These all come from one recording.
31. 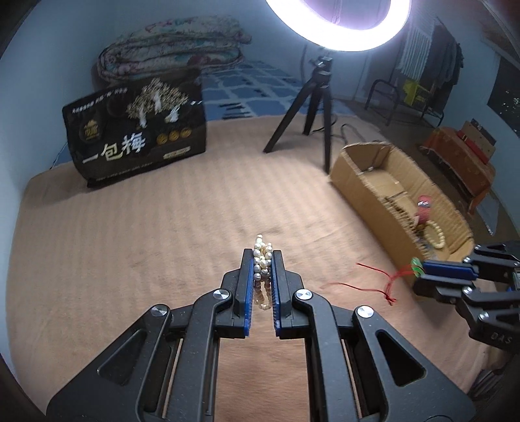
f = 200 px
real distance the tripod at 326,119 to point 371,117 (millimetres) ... 1654
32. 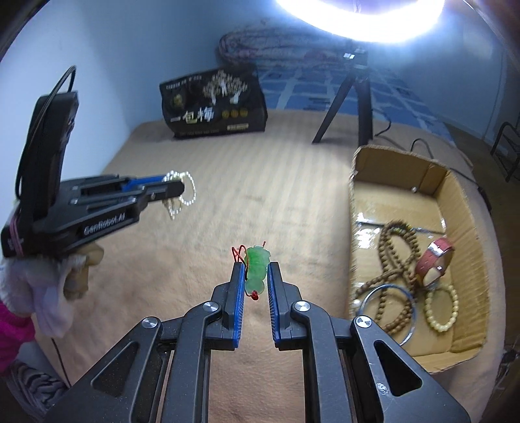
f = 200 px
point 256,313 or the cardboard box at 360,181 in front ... point 256,313
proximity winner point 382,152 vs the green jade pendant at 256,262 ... green jade pendant at 256,262
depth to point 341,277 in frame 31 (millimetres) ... 214
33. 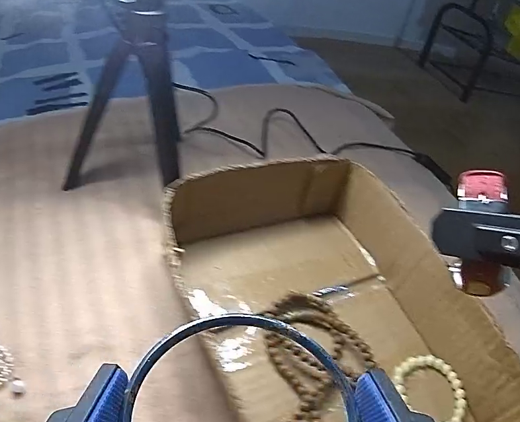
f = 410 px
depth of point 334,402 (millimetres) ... 237
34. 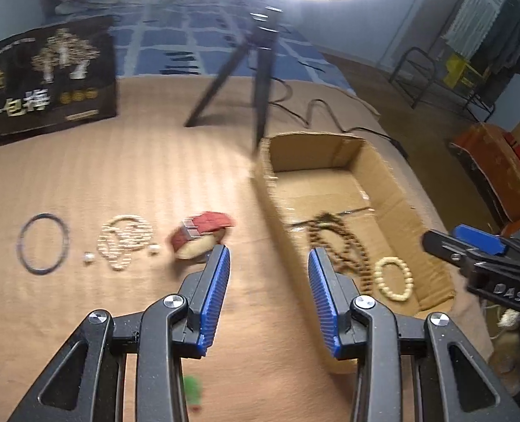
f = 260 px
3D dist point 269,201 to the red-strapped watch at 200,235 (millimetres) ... 83
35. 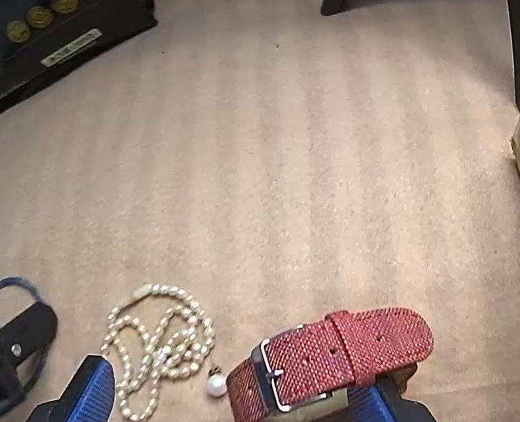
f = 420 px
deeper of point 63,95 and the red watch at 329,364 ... point 63,95
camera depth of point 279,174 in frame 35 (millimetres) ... 181
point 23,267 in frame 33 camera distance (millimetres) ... 276
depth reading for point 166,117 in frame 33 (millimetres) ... 297
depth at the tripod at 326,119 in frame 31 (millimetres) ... 301
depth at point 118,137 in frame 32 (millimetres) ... 498
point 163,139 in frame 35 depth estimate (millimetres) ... 210
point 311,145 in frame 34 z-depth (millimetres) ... 316
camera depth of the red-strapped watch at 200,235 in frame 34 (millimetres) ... 213
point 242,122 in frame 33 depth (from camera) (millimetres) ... 463
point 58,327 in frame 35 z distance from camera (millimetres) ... 189
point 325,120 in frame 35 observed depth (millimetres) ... 185
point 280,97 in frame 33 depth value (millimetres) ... 526
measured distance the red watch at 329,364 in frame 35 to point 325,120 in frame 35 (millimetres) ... 115
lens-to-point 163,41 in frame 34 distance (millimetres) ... 504
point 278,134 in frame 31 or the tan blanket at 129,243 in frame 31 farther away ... point 278,134 in frame 31
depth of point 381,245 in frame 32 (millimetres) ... 203
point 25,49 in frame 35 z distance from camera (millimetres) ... 235
